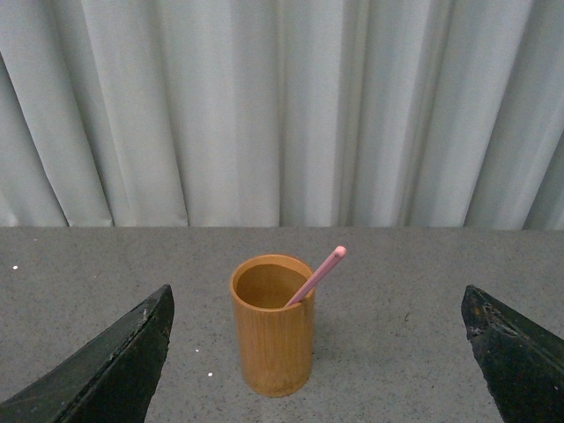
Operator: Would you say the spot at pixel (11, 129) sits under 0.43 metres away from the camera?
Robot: No.
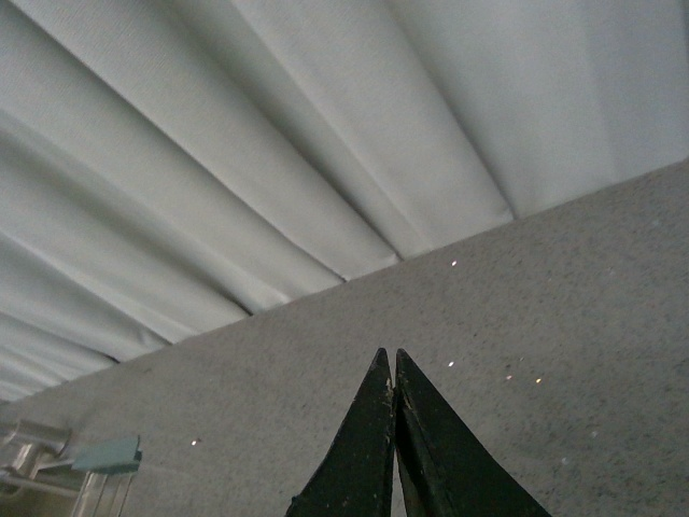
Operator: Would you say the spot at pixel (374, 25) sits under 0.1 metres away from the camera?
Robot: No.
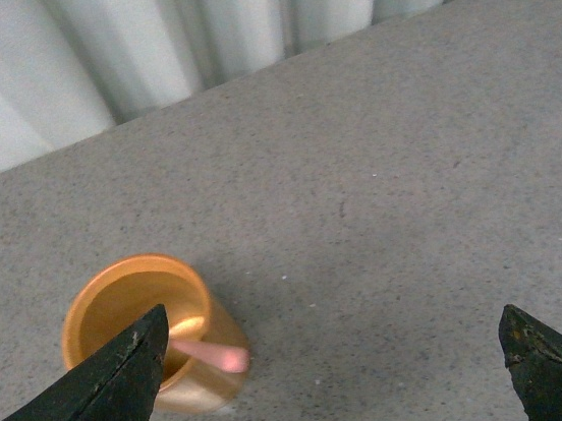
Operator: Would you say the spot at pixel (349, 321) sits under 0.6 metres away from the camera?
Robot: Yes.
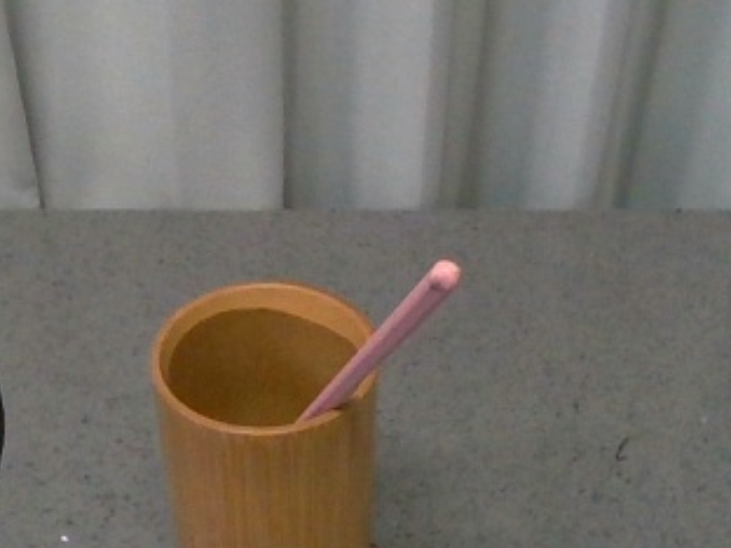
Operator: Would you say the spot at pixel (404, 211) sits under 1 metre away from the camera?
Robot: Yes.
